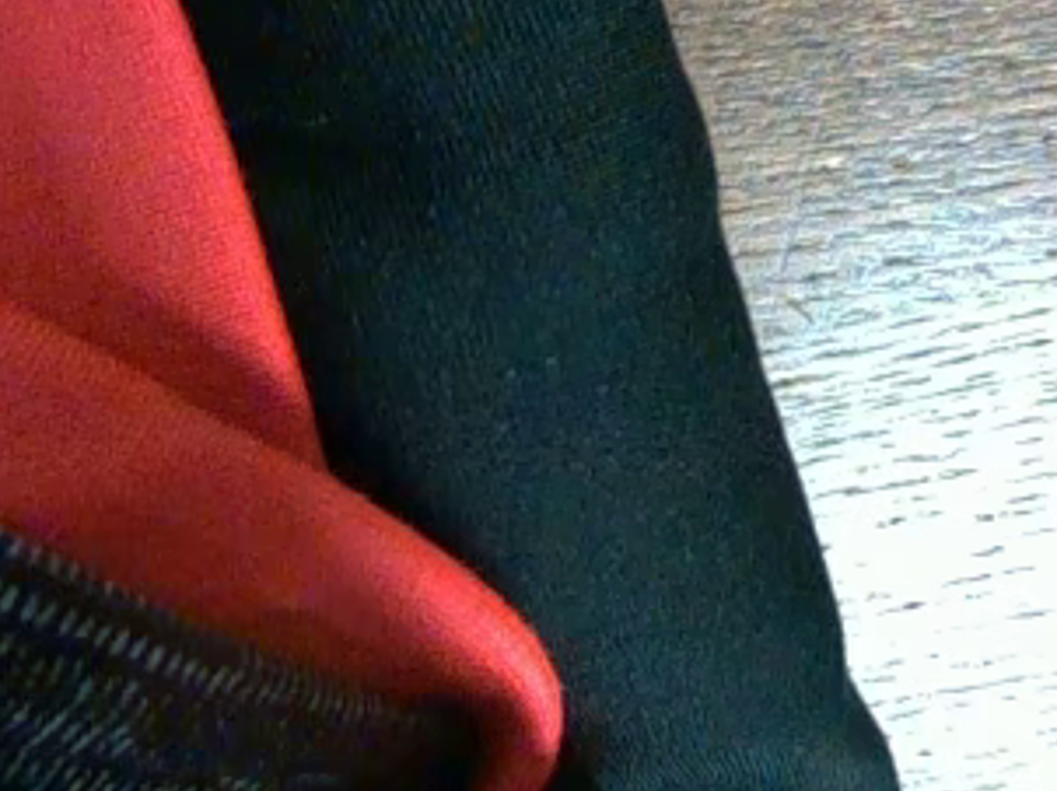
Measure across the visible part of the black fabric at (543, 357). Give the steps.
Actual size: about 3.7 cm
Endpoints: (327, 438), (737, 285)
Size in the image = sqrt((737 - 327)^2 + (438 - 285)^2) = 438 px
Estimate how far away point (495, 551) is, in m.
0.093
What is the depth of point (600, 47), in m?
0.084
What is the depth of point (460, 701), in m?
0.089
